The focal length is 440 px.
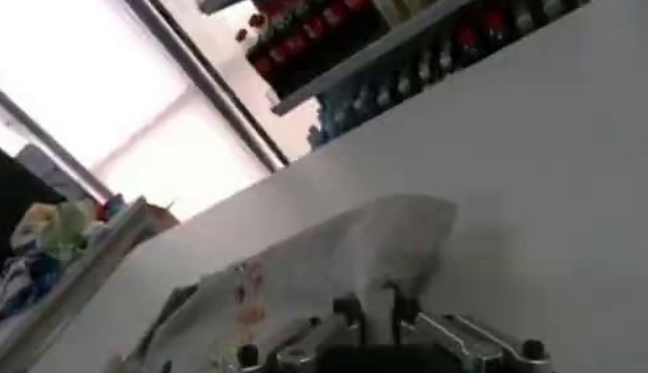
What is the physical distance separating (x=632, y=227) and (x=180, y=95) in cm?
240.5

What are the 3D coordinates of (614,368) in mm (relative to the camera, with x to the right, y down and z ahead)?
(105, 66, 143)

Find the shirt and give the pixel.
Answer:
(336, 262)

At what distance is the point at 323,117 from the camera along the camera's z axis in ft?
5.326

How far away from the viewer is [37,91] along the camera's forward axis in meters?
2.625

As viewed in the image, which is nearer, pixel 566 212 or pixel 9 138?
pixel 566 212

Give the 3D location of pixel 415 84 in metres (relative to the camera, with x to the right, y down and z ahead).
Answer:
(0.270, -0.297, 1.281)

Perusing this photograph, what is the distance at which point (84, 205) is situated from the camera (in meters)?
1.342

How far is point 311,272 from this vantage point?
27.3 cm

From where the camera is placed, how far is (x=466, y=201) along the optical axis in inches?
10.99

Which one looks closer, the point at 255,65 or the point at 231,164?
the point at 255,65

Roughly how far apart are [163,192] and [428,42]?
205.6 centimetres

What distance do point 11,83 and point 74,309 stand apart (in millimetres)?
2085

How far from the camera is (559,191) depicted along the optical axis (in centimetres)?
23.0

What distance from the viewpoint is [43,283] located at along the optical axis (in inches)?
43.21

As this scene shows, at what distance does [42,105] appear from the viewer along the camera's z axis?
8.817ft

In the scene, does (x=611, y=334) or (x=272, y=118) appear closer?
(x=611, y=334)

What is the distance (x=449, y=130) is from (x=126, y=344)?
403 mm
